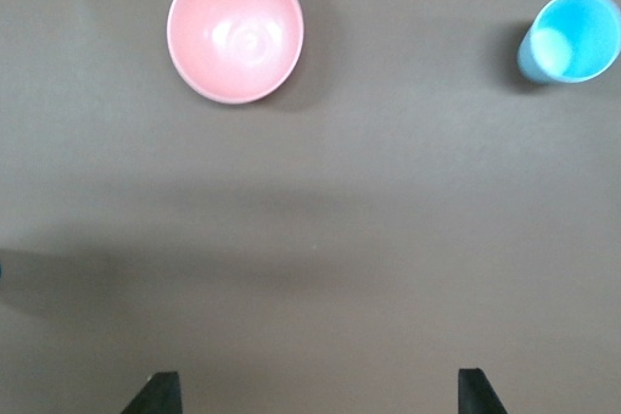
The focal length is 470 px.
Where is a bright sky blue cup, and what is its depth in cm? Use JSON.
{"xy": [575, 37], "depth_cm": 46.8}
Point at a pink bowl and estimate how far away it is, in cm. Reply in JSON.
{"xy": [234, 31], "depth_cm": 49.9}
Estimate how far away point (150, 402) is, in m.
0.127
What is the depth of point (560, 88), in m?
0.489
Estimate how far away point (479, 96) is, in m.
0.496
